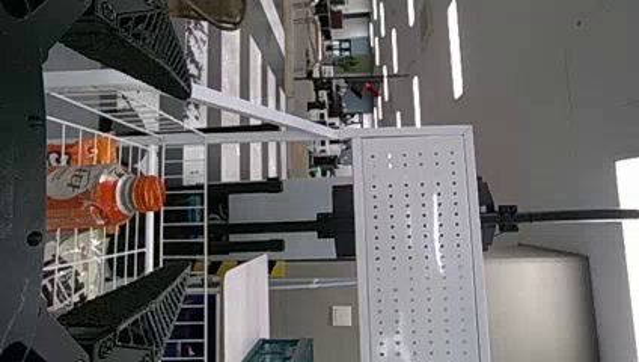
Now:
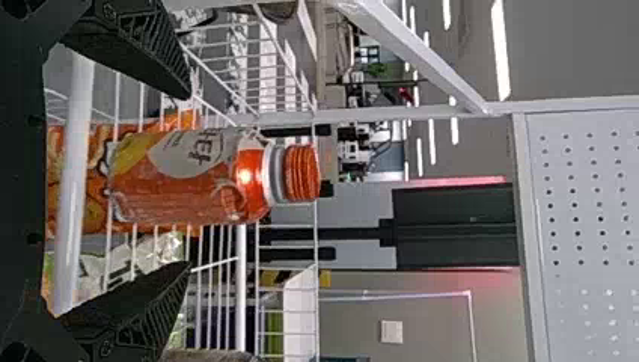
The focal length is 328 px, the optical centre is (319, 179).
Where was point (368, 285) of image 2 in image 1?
[318, 274]
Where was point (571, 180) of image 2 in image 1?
[390, 188]
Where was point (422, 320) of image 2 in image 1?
hidden
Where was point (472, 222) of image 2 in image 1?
hidden
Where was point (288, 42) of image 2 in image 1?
[253, 39]
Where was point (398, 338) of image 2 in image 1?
[347, 322]
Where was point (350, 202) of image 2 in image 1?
[304, 197]
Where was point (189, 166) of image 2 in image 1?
[66, 192]
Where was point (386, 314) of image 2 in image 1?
[335, 300]
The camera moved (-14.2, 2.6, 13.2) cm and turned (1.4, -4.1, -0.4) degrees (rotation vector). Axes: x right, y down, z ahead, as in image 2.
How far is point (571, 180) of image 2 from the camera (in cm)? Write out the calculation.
Match in image 1: (390, 188)
Lens distortion: small
Corrected for the turn = (390, 188) rotated by (-1.4, 4.1, 0.4) degrees = (415, 197)
Parallax in x = 415 - 571 = -156 px
Pixels from centre = 415 - 319 = 96 px
Depth = (focal length * move right - pixels from centre * move ahead) / parallax = (328 * (-14.2) - 96 * 13.2) / (-156) = (-4657.6 - 1267.2) / (-156) = -5924.8 / (-156) = 38.0 cm
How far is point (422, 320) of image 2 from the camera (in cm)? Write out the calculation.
Match in image 1: hidden, so can't triangulate
Depth ≈ 187.8 cm
